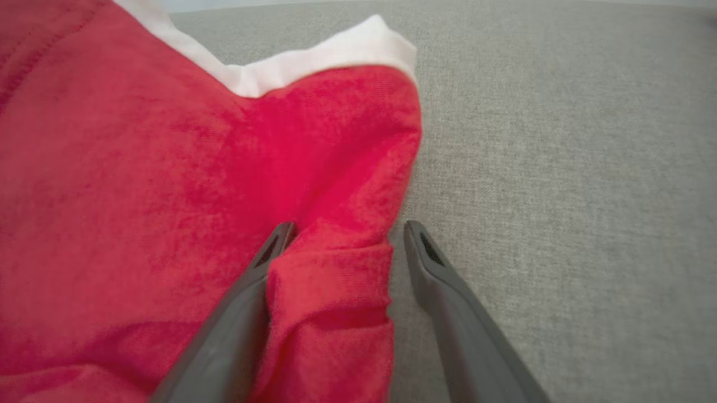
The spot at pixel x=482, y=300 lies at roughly 90 mm from the camera.
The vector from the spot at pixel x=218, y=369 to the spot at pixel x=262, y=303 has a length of 21 mm.
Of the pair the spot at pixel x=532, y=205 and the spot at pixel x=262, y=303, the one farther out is the spot at pixel x=532, y=205.
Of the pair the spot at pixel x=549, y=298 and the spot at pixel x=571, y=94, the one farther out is the spot at pixel x=571, y=94.
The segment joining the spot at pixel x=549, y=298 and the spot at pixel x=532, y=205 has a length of 36 mm.
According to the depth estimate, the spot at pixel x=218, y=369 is 58 mm from the camera.
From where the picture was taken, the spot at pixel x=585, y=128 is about 121 mm away.
